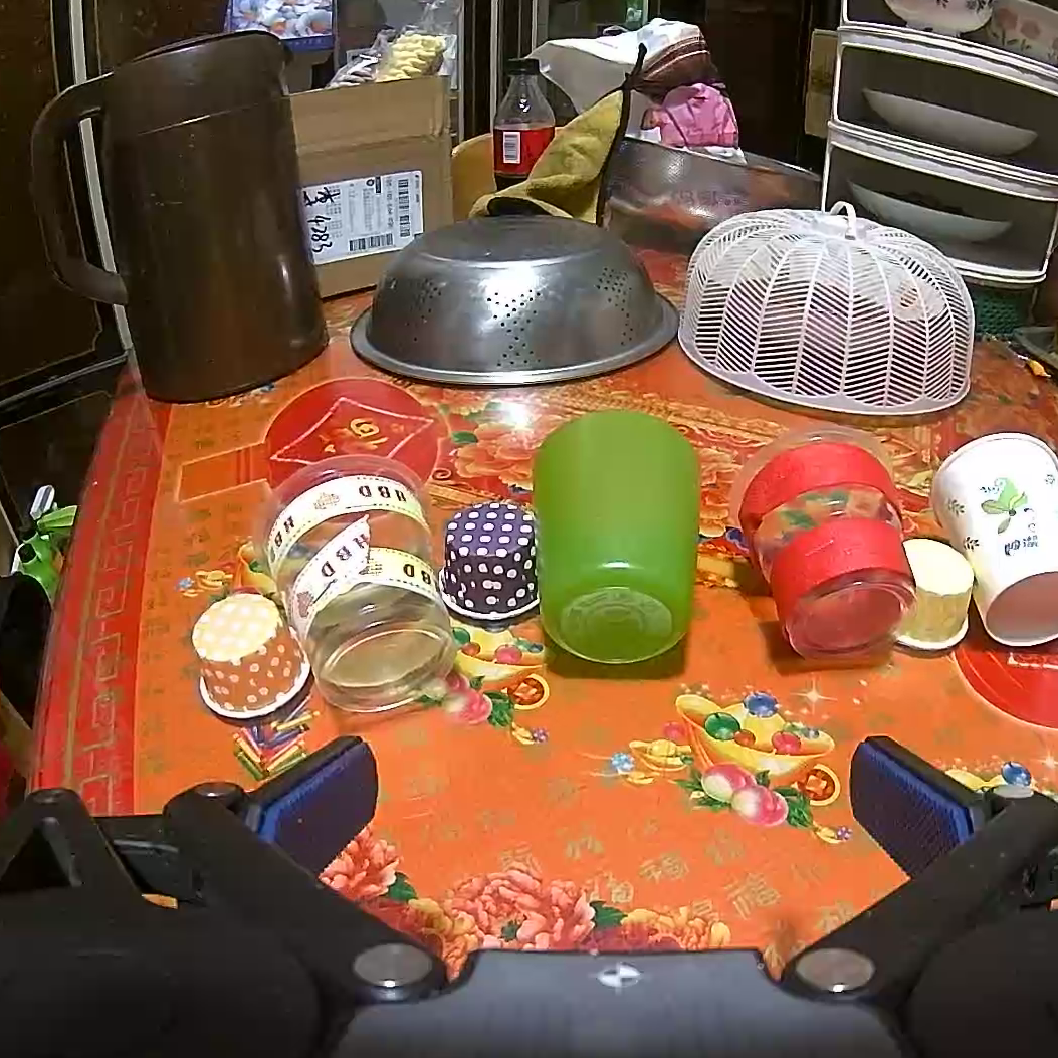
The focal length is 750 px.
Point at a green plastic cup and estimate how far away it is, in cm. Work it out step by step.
Position in the image: (614, 479)
Opposite edges: (613, 411), (622, 663)
Apparent size = √((622 − 613)² + (663 − 411)²) = 252 px
Real size ≈ 10.1 cm
Depth = focal length × real size / apparent size = 750 × 10.1 / 252 = 30.1 cm
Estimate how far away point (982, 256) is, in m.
0.593
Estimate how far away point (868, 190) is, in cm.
61.3
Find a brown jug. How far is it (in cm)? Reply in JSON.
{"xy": [212, 284], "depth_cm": 43.7}
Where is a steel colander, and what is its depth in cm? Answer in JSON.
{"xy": [513, 297], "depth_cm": 47.5}
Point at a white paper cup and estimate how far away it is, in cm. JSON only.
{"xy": [1000, 501], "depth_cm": 29.8}
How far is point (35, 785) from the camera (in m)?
0.230
